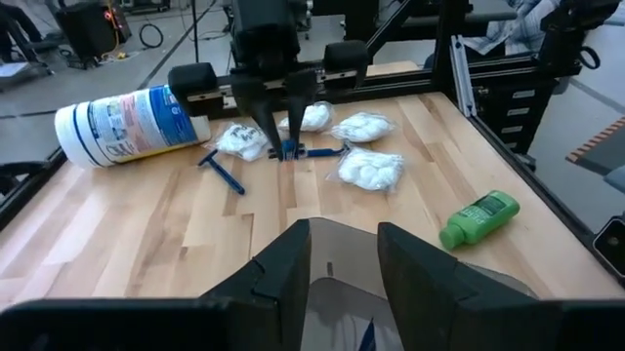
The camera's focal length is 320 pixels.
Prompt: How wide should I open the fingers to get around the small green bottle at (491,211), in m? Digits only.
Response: 0.035

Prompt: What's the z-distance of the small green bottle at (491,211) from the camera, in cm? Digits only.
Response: 34.8

